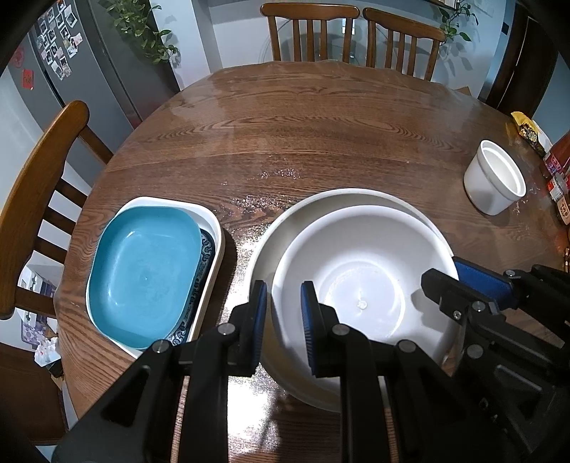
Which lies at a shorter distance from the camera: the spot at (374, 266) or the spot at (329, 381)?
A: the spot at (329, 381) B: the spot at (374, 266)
A
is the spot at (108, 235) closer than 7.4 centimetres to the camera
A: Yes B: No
B
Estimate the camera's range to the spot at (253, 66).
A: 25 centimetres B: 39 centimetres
B
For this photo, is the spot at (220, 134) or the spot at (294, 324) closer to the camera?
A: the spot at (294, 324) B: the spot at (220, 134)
A
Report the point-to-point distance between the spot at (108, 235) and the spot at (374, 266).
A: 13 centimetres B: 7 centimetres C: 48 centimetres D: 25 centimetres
D
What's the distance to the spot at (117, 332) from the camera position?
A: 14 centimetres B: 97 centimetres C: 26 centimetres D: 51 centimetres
A
